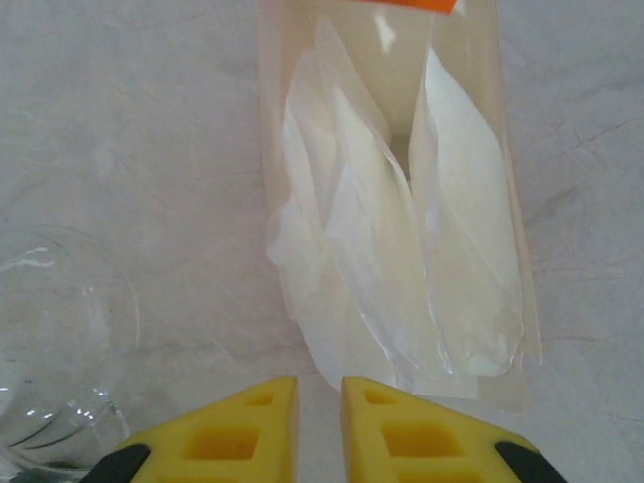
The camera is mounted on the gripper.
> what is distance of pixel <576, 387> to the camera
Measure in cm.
about 19cm
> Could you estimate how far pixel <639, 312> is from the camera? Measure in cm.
about 20cm
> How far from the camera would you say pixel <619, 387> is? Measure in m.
about 0.19m
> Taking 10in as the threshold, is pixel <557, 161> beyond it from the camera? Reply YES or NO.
NO
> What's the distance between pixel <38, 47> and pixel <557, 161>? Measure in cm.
about 30cm
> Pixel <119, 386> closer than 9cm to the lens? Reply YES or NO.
NO
